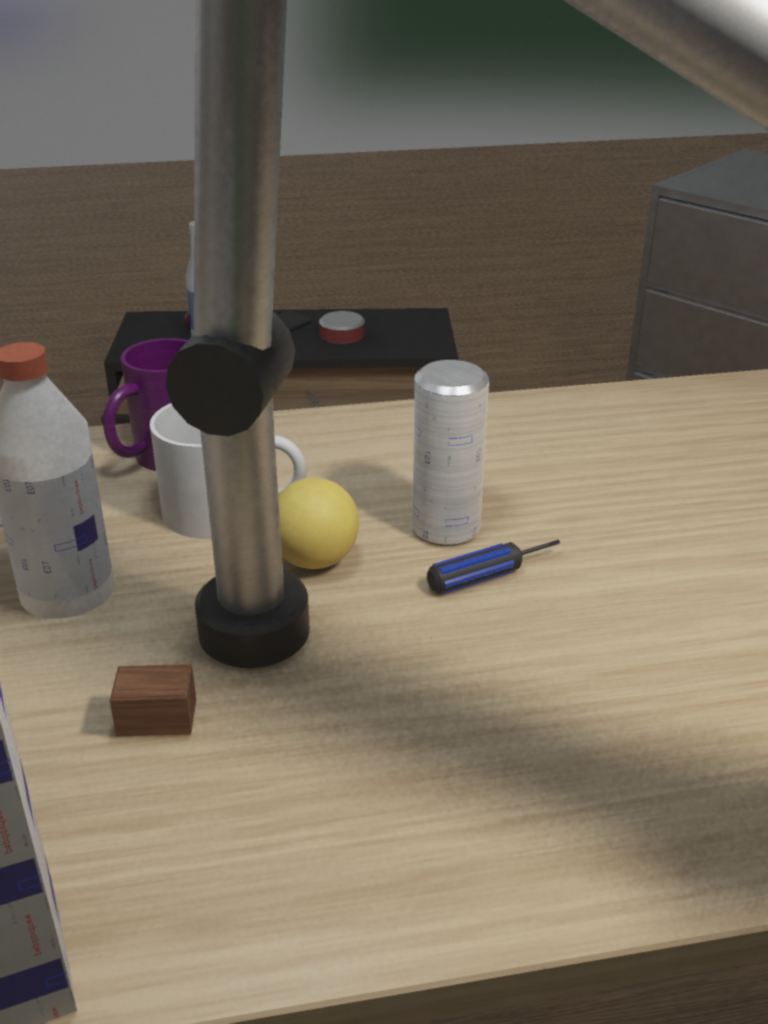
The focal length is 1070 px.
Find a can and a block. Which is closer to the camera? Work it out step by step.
Can: at (449, 451), depth ≈ 76.4 cm
Block: at (153, 700), depth ≈ 62.7 cm
Depths: 62.7 < 76.4
Closer to the camera: block
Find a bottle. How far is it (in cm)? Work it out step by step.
Position in the image: (49, 492)
Edges: (22, 342), (68, 617)
Size in pixels = sqrt((68 - 22)^2 + (617 - 342)^2) = 279 px
Physical size ≈ 19.2 cm
Distance from the camera = focal length * physical size / size in pixels = 1070 * 19.2 / 279 = 73.6 cm
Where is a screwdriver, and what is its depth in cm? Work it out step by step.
Position in the image: (478, 566)
Edges: (489, 547), (498, 576)
Size in pixels = sqrt((498 - 489)^2 + (576 - 547)^2) = 30 px
Physical size ≈ 2.2 cm
Distance from the camera = focal length * physical size / size in pixels = 1070 * 2.2 / 30 = 78.5 cm
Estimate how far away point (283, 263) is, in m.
3.75
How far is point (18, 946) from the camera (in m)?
0.46
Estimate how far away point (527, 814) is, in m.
0.59
